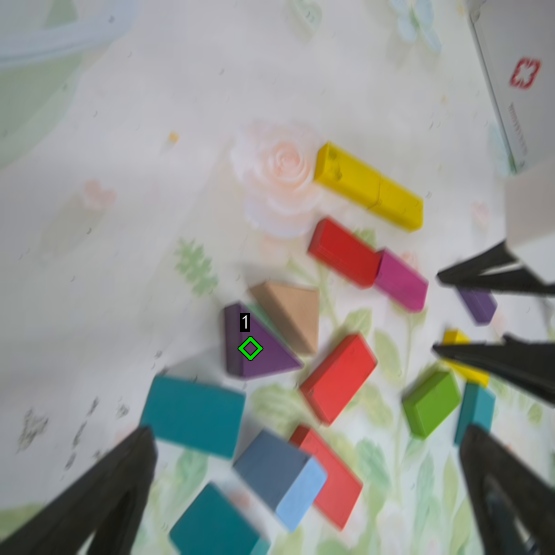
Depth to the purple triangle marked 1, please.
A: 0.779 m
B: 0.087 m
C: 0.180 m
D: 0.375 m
C
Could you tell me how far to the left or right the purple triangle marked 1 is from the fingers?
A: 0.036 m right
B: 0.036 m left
B
